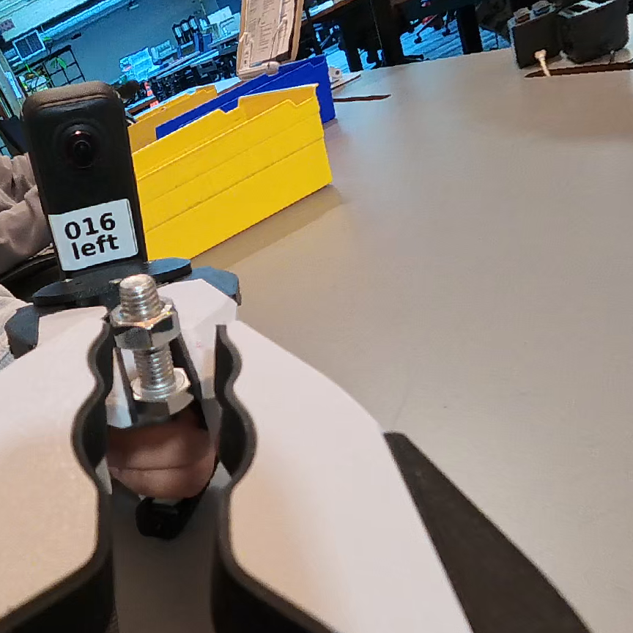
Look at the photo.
Find the real distance, not the image one, between the point at column 97, row 95 and the point at column 546, row 225.
A: 30.6 cm
B: 21.0 cm
C: 14.4 cm
A
Of the two, the point at column 97, row 95 and the point at column 91, row 337, which is closest to the camera?
A: the point at column 97, row 95
B: the point at column 91, row 337
B
Relative to the point at column 628, row 336, how far back does the point at column 546, row 225 sit?
A: 6.4 cm
B: 12.5 cm
B
distance from camera to the point at column 190, row 576?
A: 24.5 cm
B: 39.2 cm
A
In this picture, how far from the camera is the point at column 71, row 414?
A: 8.9 cm
B: 19.4 cm
A
